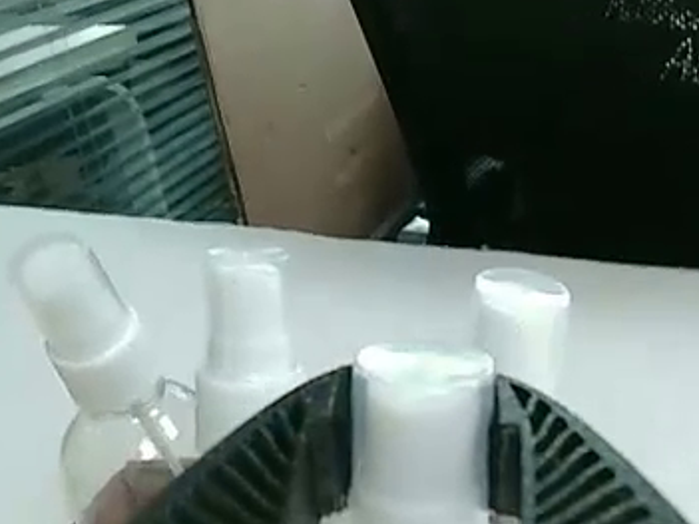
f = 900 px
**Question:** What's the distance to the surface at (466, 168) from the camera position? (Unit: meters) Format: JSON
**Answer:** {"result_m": 0.641}

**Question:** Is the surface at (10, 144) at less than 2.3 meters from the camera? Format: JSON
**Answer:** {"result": true}

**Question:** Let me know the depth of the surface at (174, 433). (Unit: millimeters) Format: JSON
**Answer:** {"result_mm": 233}

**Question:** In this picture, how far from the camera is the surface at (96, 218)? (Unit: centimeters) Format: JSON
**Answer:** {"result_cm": 68.2}

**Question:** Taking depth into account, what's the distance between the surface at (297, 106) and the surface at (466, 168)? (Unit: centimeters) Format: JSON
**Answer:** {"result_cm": 89.5}

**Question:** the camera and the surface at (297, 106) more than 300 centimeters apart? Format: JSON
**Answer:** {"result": false}

